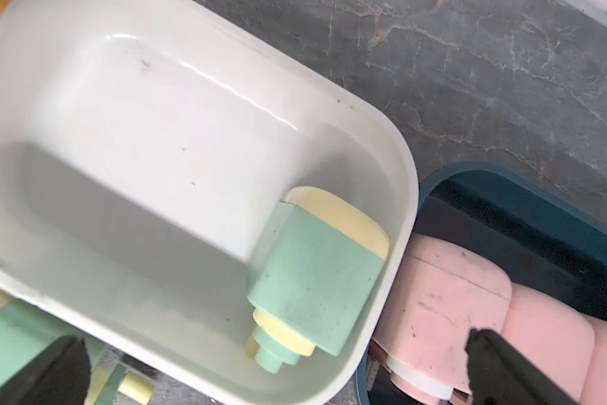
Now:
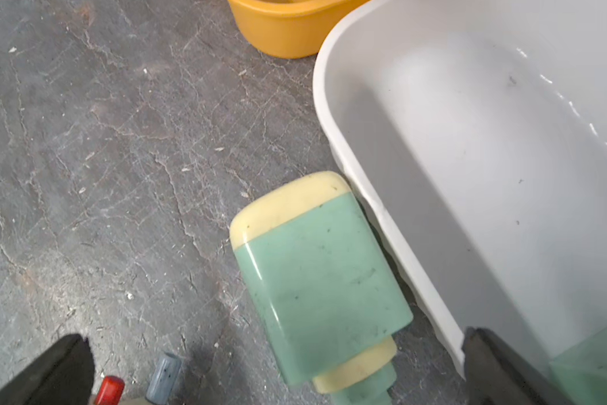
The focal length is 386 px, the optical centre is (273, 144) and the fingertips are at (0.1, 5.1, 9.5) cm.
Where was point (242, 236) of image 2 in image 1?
out of view
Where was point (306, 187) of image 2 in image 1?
out of view
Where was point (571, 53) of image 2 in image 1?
[166, 30]
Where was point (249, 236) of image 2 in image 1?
out of view
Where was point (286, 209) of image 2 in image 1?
out of view
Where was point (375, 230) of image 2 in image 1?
[43, 316]
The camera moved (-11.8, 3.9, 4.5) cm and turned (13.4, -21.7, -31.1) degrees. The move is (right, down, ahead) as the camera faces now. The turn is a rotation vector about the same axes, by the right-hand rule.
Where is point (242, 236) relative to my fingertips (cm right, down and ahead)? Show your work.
In image 1: out of view, so can't triangulate
Depth ≈ 15.4 cm
Right of the camera ≈ -1.3 cm
Down from the camera ≈ 3.4 cm
Offset = (right, down, depth) - fingertips = (-1.3, 3.4, 15.4) - (0.1, 5.1, 9.5) = (-1.4, -1.7, 5.9) cm
Between the fingers? no
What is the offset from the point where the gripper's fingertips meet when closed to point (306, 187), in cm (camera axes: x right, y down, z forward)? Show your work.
In image 1: out of view, so can't triangulate
Depth ≈ 15.8 cm
Right of the camera ≈ 1.3 cm
Down from the camera ≈ 1.6 cm
Offset = (right, down, depth) - fingertips = (1.3, 1.6, 15.8) - (0.1, 5.1, 9.5) = (1.2, -3.5, 6.3) cm
Between the fingers? no
